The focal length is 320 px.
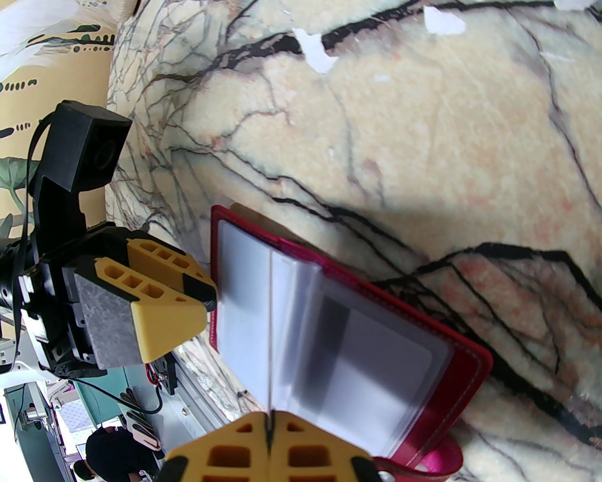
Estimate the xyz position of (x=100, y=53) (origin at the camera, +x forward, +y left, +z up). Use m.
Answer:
(0.459, 0.337, 0.373)

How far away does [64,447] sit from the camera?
2672 mm

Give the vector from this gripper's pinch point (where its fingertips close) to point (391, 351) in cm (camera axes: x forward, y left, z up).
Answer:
(0.7, -3.8, 1.3)

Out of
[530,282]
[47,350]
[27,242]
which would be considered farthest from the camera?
[27,242]

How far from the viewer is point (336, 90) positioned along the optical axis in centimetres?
10.7

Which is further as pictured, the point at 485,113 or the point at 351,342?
the point at 351,342

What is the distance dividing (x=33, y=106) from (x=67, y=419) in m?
4.503

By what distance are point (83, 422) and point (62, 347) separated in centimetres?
463.8

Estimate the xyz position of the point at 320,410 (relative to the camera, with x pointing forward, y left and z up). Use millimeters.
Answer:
(127, -22, -75)

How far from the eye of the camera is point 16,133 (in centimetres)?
41.1

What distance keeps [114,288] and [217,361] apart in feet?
0.399

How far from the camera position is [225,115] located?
168 mm

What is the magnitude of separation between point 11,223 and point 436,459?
713 mm

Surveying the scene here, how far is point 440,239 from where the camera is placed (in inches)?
3.41

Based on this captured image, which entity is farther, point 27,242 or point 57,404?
point 57,404

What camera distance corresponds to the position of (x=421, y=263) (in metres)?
0.093

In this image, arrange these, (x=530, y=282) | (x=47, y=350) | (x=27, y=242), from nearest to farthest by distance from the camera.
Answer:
(x=530, y=282) < (x=47, y=350) < (x=27, y=242)

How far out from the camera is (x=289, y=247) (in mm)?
136

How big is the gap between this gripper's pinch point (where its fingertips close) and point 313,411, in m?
0.054

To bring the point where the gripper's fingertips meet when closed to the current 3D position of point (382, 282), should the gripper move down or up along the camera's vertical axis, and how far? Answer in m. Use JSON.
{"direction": "up", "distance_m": 0.035}

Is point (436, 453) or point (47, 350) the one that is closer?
point (436, 453)

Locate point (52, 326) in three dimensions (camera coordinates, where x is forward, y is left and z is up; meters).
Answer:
(0.133, 0.117, -0.044)

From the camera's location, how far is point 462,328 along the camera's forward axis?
0.272ft

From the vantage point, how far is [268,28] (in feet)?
0.418

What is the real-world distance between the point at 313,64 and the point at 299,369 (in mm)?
132

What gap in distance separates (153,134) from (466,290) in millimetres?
277

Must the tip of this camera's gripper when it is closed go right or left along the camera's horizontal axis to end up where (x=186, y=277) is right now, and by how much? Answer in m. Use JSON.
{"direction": "left", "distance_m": 0.050}
